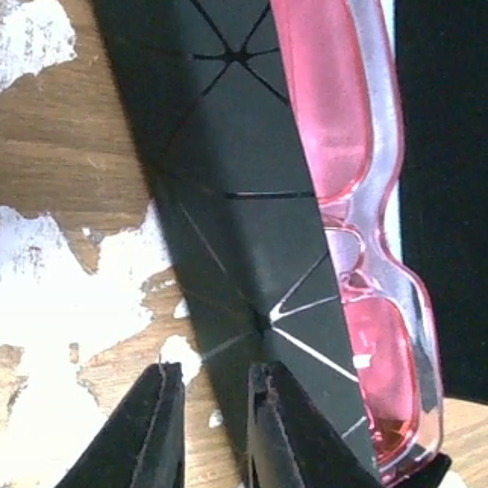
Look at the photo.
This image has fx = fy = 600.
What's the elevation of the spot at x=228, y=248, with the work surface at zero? Around 2.3 centimeters.
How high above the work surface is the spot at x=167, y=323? Around 0.0 centimeters.
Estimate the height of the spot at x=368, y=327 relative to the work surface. Around 2.8 centimeters.
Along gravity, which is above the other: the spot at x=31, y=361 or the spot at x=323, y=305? The spot at x=323, y=305.
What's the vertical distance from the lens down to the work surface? Around 11.4 centimeters.
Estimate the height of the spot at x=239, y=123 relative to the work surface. Around 2.8 centimeters.
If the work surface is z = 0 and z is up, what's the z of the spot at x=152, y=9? Around 2.0 centimeters.
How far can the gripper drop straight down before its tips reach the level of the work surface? Around 4.2 centimeters.
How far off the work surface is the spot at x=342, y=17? Around 2.9 centimeters.
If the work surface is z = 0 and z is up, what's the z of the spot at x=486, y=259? Around 3.6 centimeters.
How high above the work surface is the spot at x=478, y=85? Around 3.8 centimeters.
